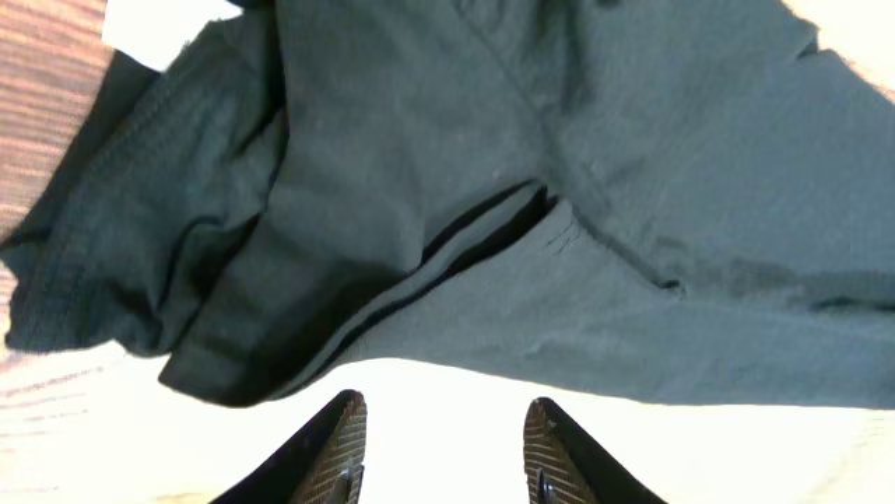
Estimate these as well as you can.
Centering the tool tip on the dark cloth at (536, 189) calls for a sideways translation of 0.038 metres to the right.
In the wrist camera image, pointing straight at the dark cloth at (536, 189) requires the gripper to move up.
The axial distance from the jaws to the dark cloth at (536, 189) is 0.118 metres.
